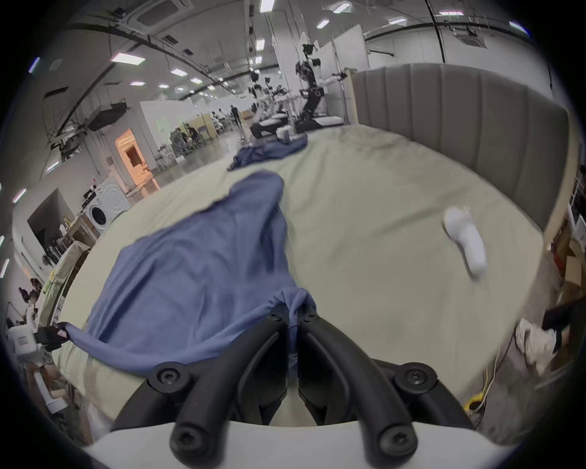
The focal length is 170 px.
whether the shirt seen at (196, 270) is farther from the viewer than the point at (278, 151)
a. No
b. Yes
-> a
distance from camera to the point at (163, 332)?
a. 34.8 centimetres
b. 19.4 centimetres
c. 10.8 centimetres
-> b
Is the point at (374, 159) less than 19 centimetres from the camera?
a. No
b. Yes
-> a
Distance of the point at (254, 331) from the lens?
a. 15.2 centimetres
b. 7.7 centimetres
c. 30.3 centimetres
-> b
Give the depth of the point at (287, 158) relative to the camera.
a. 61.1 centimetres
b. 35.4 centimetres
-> a
